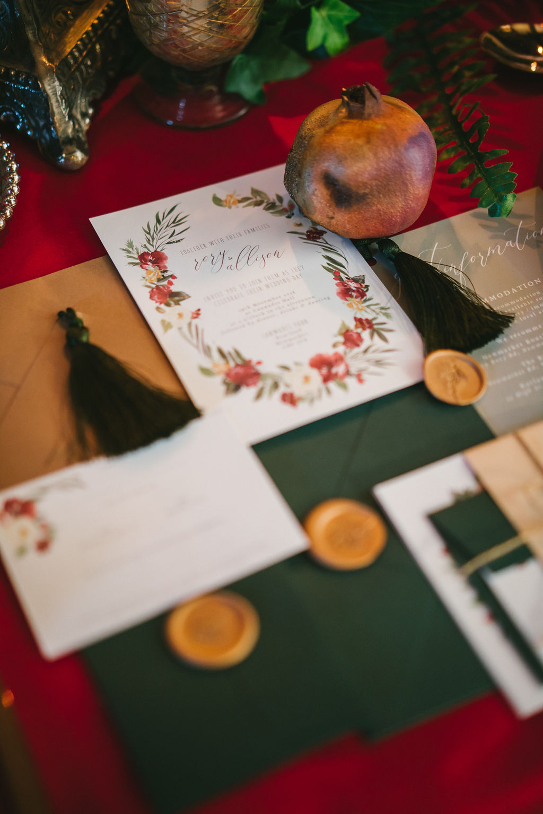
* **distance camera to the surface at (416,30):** 49.7 centimeters
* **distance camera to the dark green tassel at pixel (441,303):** 39.1 centimeters
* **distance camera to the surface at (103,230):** 41.6 centimeters
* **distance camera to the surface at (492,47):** 50.1 centimeters
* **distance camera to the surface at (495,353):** 38.5 centimeters
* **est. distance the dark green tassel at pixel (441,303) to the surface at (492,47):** 21.2 centimeters
